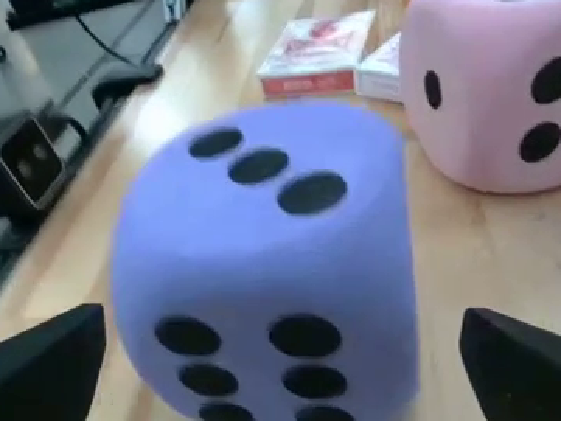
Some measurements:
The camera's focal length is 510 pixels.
horizontal and vertical TCP correction for the purple die located at [263, 267] (inches; positive means left and up):
0.2, 0.6
fingertip distance (the pink die located at [546, 41]) (inches):
5.5
